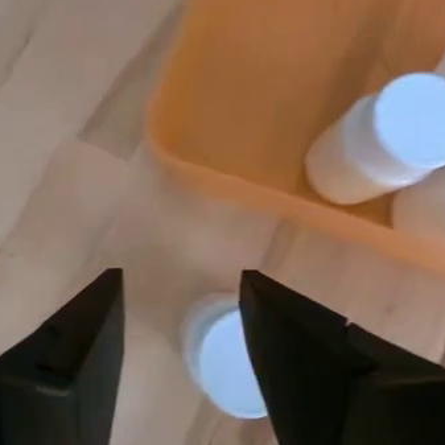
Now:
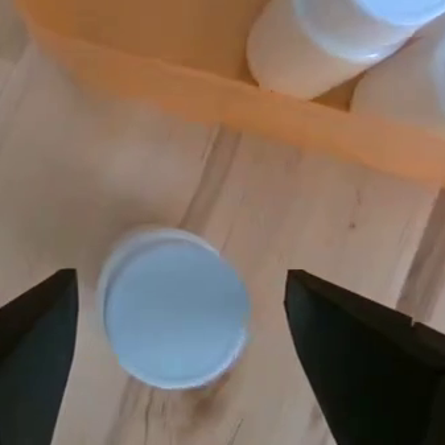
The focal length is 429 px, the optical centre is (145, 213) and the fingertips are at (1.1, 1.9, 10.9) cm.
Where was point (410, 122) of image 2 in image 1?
[435, 230]
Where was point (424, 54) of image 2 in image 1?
out of view
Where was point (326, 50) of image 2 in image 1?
[364, 171]
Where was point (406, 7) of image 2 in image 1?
[424, 154]
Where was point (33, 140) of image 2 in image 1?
[135, 220]
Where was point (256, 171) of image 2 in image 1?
[311, 256]
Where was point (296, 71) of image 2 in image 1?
[341, 183]
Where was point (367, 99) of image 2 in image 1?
[403, 206]
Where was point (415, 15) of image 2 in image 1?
[431, 161]
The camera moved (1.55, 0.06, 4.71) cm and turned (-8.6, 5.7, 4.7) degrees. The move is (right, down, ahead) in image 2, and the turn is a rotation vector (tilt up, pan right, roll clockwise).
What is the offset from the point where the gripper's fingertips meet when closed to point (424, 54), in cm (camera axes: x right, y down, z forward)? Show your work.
In image 1: out of view, so can't triangulate
Depth by eye: about 13.1 cm
Right of the camera = (x - centre x) * depth / focal length = (424 - 145) * 13.1 / 429 = 8.5 cm
Down from the camera = (y - centre y) * depth / focal length = (54 - 213) * 13.1 / 429 = -4.9 cm
Offset = (right, down, depth) - fingertips = (8.5, -4.9, 13.1) - (1.1, 1.9, 10.9) = (7.4, -6.8, 2.2) cm
Would the fingertips close on that exact spot? no
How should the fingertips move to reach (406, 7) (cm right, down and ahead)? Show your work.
In image 1: (424, 154)
Lens distortion: small
Without the rotation = (424, 154) rotated by (8.6, -5.7, -4.7) degrees = (367, 71)
Disparity in y = 71 - 7 = 64 px
Pixels from centre = 71 - 213 = -142 px
Depth = (focal length * move down - pixels from centre * move ahead) / disparity = (429 * 0.06 - (-142) * 4.71) / 64 = (25.74 - (-668.82)) / 64 = 694.56 / 64 = 10.9 cm
Right of the camera = (x - centre x) * depth / focal length = (406 - 145) * 10.9 / 429 = 6.6 cm
Down from the camera = (y - centre y) * depth / focal length = (7 - 213) * 10.9 / 429 = -5.2 cm
Offset = (right, down, depth) - fingertips = (6.6, -5.2, 10.9) - (1.1, 1.9, 10.9) = (5.5, -7.1, 0.0) cm
Would the fingertips close on that exact spot? no
